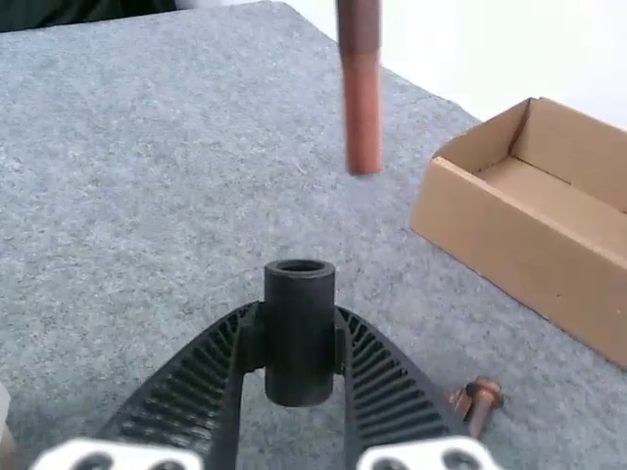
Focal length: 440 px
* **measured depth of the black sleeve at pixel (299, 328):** 120 mm
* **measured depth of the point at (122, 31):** 559 mm
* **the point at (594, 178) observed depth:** 418 mm
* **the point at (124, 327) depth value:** 256 mm
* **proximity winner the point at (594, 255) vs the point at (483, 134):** The point at (594, 255)
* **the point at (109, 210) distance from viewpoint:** 325 mm
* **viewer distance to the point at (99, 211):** 322 mm
